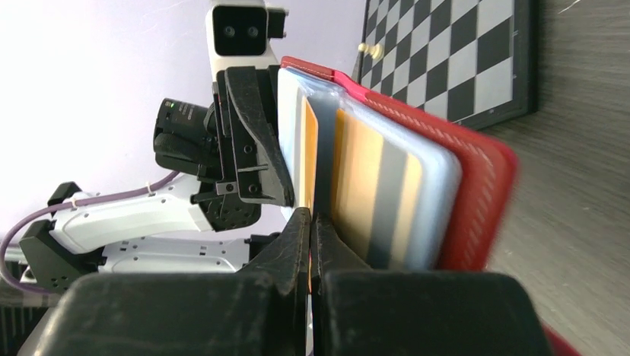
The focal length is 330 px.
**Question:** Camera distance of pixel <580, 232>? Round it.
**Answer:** 0.20 m from the camera.

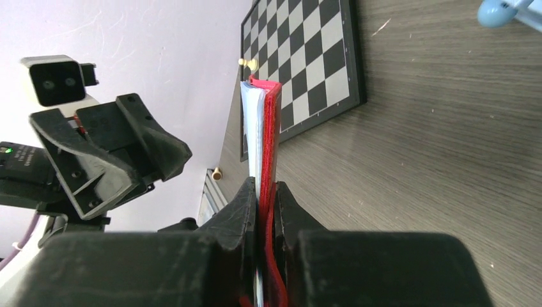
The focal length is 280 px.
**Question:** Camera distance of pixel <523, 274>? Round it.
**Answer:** 0.17 m from the camera.

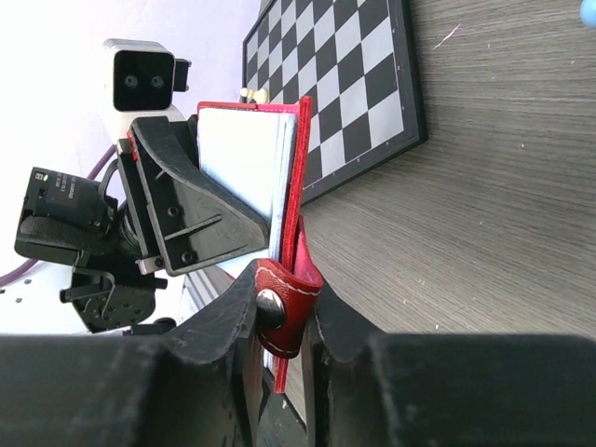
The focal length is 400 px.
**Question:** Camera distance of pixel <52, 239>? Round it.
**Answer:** 0.30 m from the camera.

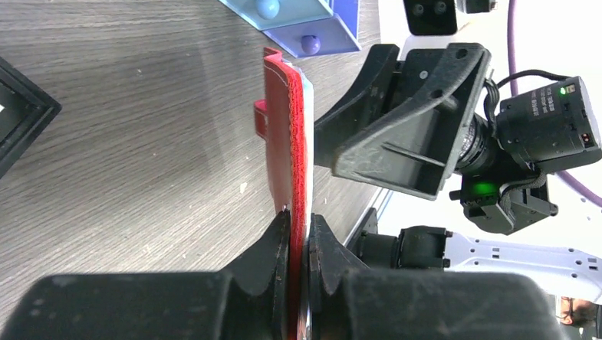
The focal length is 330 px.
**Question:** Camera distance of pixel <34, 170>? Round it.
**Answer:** 0.16 m from the camera.

